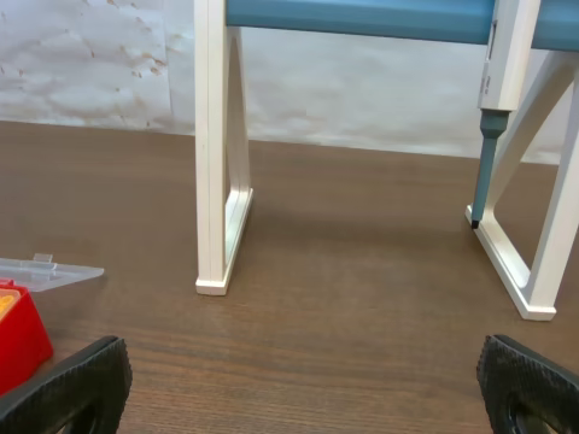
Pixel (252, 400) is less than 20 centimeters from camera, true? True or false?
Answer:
False.
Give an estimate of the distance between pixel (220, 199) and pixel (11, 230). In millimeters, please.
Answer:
251
